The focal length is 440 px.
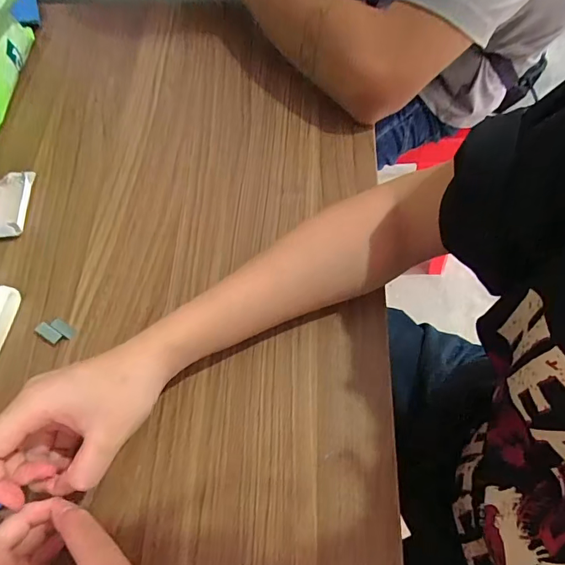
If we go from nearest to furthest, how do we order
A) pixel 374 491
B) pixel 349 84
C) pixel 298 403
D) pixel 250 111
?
pixel 374 491 < pixel 298 403 < pixel 349 84 < pixel 250 111

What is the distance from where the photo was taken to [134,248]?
41.5 centimetres

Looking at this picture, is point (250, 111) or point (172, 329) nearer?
point (172, 329)

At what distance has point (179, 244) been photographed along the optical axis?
41.6cm

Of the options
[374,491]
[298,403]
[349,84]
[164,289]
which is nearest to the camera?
[374,491]

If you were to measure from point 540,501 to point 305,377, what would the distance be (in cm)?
18.1

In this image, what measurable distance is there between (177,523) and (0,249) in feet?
0.963

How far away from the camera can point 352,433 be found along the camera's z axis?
318 millimetres

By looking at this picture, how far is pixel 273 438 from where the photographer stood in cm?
32.2

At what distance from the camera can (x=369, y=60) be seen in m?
0.418

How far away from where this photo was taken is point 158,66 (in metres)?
0.496

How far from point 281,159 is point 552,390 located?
1.051 feet

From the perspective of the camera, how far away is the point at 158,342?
0.981ft

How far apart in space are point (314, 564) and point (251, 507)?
0.057 metres

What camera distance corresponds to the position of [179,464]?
1.029 feet

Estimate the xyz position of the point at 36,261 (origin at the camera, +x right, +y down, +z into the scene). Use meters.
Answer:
(-0.218, -0.015, 0.412)

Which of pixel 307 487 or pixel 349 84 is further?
pixel 349 84

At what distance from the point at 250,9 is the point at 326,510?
0.515 metres

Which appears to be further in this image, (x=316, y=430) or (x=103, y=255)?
(x=103, y=255)

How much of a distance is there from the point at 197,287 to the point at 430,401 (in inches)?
11.42

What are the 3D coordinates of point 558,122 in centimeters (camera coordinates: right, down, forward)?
(15.9, -9.0, 25.8)

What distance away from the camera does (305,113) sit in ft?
1.583

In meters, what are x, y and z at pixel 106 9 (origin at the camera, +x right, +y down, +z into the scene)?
(-0.210, -0.324, 0.590)
